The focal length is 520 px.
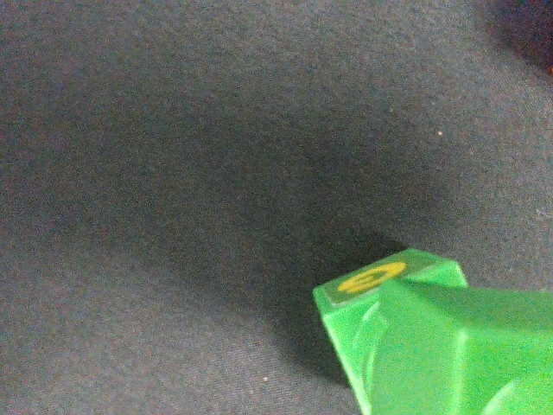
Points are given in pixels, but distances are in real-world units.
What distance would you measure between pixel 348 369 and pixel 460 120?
78mm

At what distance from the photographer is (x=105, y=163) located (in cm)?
15.1

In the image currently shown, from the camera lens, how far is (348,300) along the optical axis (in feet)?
0.376

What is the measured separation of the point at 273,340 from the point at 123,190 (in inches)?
2.38

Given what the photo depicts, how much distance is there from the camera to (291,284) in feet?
0.489

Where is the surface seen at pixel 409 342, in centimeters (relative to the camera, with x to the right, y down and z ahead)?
(2.2, 2.3, 8.9)

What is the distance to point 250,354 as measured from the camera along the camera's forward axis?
0.150 meters

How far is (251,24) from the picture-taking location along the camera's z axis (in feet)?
0.489

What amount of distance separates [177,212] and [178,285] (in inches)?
0.83

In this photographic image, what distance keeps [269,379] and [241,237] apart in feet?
0.135

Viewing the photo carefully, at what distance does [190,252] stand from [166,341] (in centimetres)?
2.6

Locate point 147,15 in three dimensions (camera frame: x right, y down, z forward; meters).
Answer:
(-0.037, -0.055, 0.150)

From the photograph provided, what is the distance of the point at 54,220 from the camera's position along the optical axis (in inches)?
5.95

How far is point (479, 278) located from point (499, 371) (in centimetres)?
8.1

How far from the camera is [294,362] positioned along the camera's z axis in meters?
0.149

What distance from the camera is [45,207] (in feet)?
0.496

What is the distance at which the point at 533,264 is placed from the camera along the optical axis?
0.147 m

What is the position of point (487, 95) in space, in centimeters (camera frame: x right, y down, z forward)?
(5.8, -3.1, 14.7)
